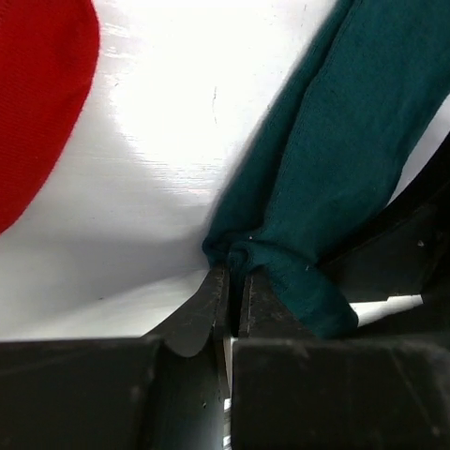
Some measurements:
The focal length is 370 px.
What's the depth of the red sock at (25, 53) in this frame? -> Somewhere near 7.6 centimetres.
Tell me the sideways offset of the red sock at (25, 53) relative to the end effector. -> That's 4.2 centimetres to the left.
